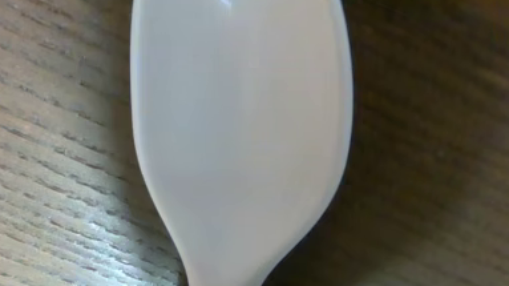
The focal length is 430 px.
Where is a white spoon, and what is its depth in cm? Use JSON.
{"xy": [242, 83], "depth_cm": 6.3}
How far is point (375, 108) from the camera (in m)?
0.068
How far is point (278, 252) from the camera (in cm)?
7.6
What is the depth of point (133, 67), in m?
0.064
